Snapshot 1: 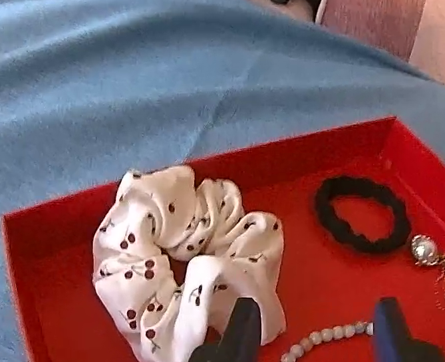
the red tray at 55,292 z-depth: 17.2 cm.
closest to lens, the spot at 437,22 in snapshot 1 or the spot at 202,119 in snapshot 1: The spot at 202,119 in snapshot 1.
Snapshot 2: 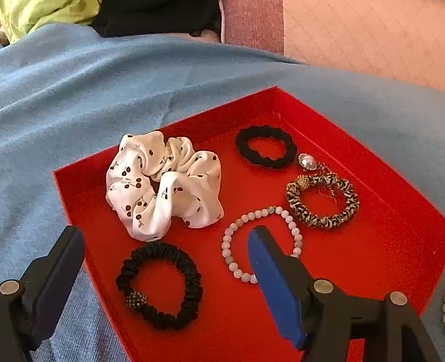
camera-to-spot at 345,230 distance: 20.8 cm.
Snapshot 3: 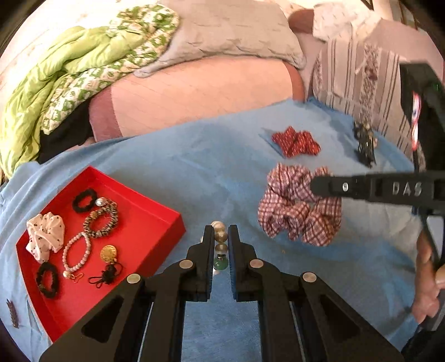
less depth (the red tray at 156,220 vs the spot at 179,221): The spot at 179,221.
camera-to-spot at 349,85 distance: 41.2 cm.
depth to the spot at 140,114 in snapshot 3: 41.8 cm.
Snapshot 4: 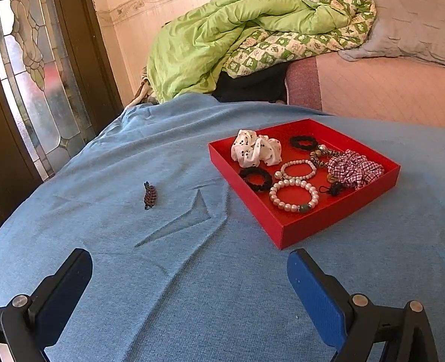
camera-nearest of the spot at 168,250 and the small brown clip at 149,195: The spot at 168,250.
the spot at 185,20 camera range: 69.5 cm.
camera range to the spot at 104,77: 98.5 cm.
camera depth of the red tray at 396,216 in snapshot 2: 21.8 cm.
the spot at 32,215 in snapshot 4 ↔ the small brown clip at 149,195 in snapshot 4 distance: 24.7 cm.
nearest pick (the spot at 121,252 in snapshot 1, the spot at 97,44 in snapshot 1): The spot at 121,252 in snapshot 1.
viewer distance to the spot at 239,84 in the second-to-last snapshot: 48.6 cm.
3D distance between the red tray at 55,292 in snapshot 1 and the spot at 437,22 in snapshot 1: 42.4 cm.
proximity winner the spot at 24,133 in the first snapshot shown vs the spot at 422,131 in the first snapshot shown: The spot at 24,133 in the first snapshot shown.
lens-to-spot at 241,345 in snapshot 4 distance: 15.2 cm.
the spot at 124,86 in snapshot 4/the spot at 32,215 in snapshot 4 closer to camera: The spot at 32,215 in snapshot 4.
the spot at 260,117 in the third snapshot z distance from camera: 45.8 cm.
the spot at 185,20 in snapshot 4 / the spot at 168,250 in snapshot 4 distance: 80.2 cm.
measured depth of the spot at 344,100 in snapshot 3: 46.0 cm.
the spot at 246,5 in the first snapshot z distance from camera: 36.1 cm.
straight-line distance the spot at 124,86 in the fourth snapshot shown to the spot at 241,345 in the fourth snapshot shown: 127.8 cm.
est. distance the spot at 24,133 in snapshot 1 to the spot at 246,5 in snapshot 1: 23.3 cm.
